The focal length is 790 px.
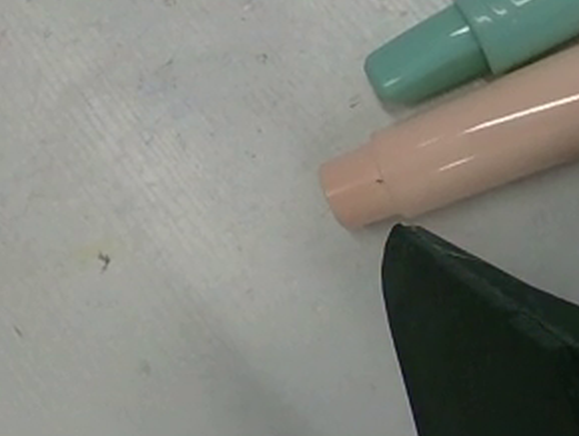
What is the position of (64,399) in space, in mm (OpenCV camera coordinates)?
(-92, 74, 319)

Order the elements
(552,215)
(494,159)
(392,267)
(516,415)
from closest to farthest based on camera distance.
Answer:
(516,415), (392,267), (494,159), (552,215)

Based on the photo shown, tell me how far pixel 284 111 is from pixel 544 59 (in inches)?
3.51

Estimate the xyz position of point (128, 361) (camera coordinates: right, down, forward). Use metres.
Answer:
(-0.064, 0.057, 0.313)

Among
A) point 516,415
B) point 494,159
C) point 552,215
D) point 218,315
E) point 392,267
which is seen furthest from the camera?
point 218,315

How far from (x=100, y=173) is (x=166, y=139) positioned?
3.1 centimetres

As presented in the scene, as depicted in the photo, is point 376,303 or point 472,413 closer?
point 472,413

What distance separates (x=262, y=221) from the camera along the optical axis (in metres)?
0.299

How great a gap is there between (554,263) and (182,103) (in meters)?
0.143

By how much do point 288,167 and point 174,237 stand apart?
0.052m

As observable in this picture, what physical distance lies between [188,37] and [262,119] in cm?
4.3

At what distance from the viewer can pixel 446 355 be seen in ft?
0.408

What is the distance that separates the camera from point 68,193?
31.1cm

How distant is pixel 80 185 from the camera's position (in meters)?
0.310

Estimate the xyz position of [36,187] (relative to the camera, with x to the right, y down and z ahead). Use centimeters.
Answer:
(-10.4, -1.2, 31.3)

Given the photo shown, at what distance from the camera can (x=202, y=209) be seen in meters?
0.302

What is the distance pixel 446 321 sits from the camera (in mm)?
124

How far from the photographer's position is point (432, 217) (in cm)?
28.9

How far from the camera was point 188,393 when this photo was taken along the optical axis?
0.310 m

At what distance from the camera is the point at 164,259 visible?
30.7 cm

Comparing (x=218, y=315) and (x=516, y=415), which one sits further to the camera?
(x=218, y=315)

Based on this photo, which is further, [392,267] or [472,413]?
[392,267]
